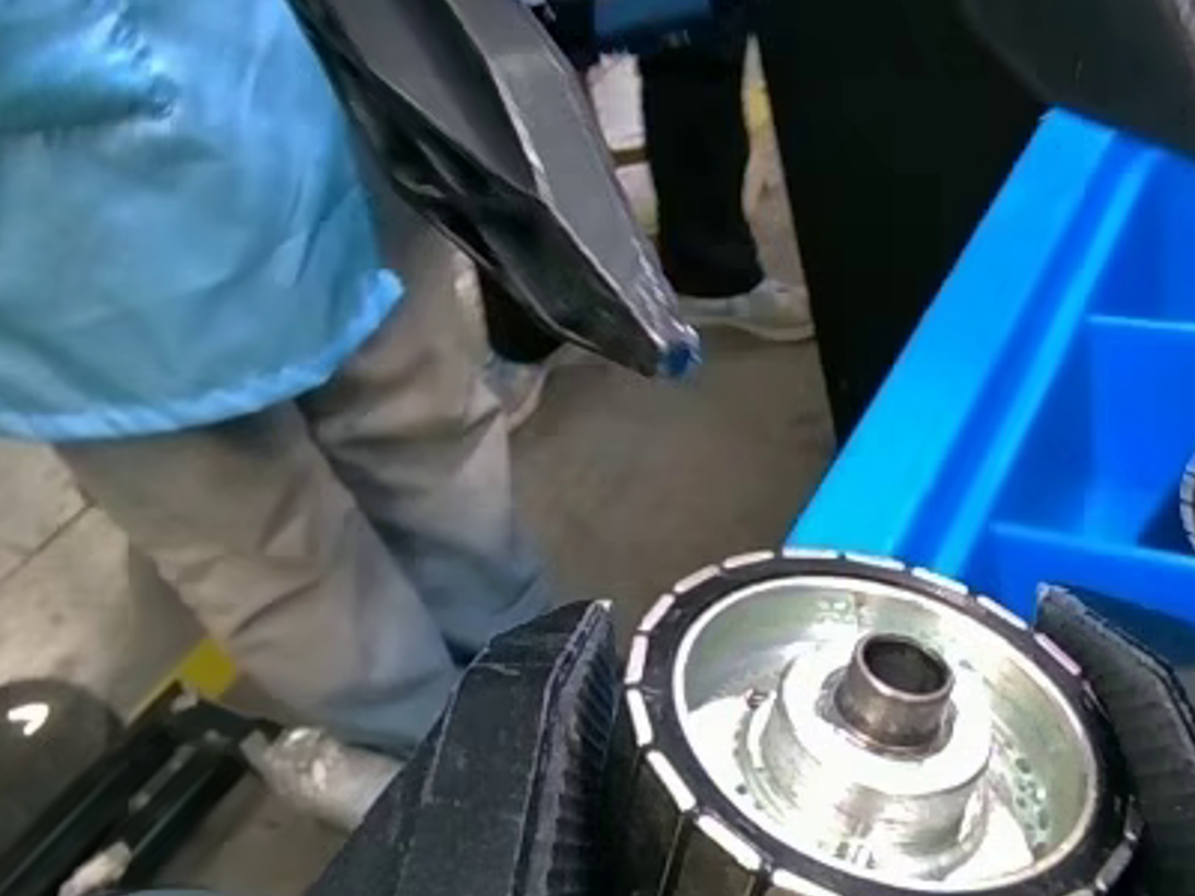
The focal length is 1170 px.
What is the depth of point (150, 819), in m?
1.025
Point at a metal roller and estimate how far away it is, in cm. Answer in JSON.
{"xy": [870, 819], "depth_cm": 7.3}
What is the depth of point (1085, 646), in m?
0.090
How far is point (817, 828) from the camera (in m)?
0.074
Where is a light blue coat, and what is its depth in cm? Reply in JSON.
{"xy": [55, 147], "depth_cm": 58.4}
